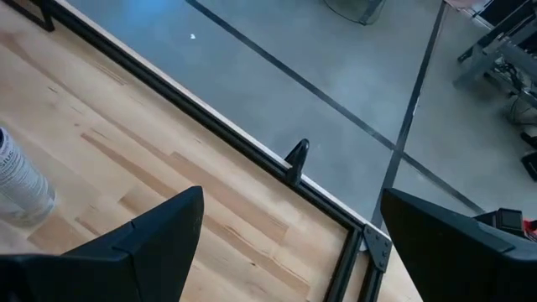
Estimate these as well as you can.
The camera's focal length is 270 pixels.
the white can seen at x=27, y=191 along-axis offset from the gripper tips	147 mm
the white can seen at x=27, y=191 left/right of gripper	left
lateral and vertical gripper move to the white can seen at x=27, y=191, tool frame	265 mm left, 81 mm down
